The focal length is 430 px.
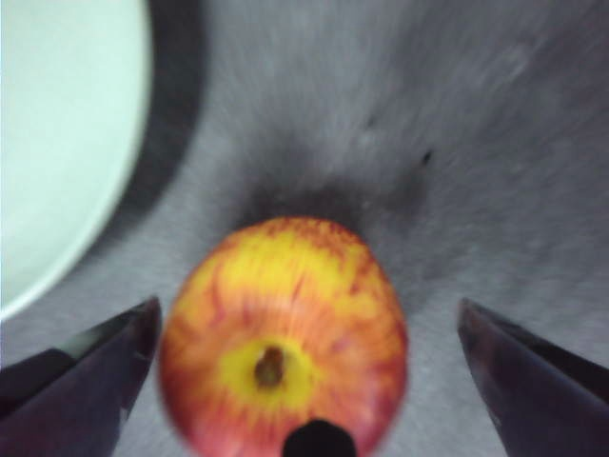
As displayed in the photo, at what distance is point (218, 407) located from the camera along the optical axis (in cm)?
10.4

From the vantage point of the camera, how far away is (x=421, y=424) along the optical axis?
176 mm

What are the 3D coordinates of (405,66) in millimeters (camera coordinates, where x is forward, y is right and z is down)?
(156, 34, -58)

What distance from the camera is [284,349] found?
10.8cm

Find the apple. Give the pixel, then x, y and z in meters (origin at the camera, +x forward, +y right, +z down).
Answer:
[283, 333], at (0.103, -0.007, 0.025)

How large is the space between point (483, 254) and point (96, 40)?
15.7cm

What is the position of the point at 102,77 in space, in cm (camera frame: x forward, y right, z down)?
(14.3, -6.9, -5.0)

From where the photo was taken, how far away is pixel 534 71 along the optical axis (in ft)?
0.516

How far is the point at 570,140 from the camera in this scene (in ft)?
0.528

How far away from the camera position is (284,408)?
107mm

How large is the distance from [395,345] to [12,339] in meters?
0.154

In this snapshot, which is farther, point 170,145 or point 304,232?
point 170,145

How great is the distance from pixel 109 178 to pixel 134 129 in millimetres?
18

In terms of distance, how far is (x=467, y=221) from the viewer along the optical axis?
164 millimetres

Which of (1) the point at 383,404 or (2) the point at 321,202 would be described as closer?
(1) the point at 383,404

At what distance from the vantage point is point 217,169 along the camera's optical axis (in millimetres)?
160

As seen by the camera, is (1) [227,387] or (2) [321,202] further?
(2) [321,202]
